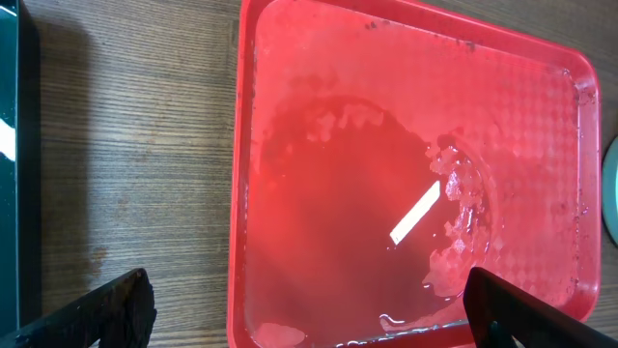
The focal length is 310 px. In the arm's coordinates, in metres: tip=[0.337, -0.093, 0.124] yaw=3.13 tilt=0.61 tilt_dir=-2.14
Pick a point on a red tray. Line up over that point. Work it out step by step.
Red tray: at (417, 159)
Spot straight below the gripper: (241, 230)
Error right in the picture ≈ 0.153 m
Error up in the picture ≈ 0.058 m
Picture right, in the arm's axes = (cos(yaw), sin(yaw)) = (cos(3.13), sin(3.13)) = (-1.000, 0.012)
Picture up, in the arm's axes = (-sin(yaw), cos(yaw)) = (-0.012, -1.000)
Move = error right · picture right + error up · picture up = 0.153 · (-1.000, 0.012) + 0.058 · (-0.012, -1.000) = (-0.154, -0.056) m
Target = tip + move = (0.337, -0.093) + (-0.154, -0.056) = (0.183, -0.149) m
Length of the move = √((-0.154)² + (-0.056)²) = 0.164 m
Lined up before moving (within 0.02 m)? 0.164 ≥ 0.02, so no
